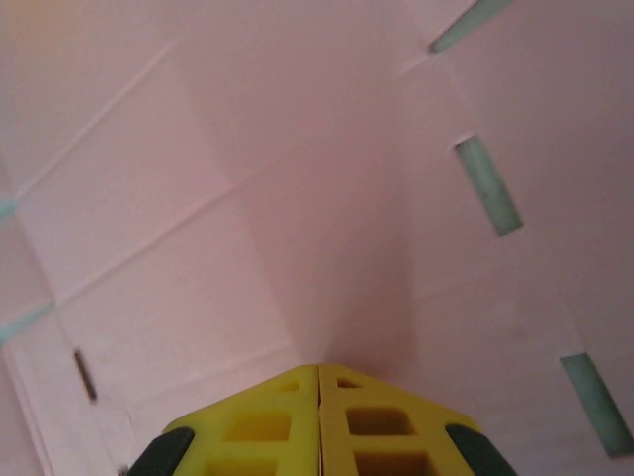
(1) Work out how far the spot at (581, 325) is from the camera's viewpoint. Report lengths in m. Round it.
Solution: That's 0.07 m.
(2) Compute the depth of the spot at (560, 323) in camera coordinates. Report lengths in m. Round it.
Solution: About 0.07 m.
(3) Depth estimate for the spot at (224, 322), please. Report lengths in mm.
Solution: Around 109 mm.
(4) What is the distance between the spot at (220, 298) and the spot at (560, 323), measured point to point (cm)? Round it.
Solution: 8 cm
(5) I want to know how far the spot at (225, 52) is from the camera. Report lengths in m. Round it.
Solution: Looks like 0.10 m.
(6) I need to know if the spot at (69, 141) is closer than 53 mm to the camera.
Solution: No.
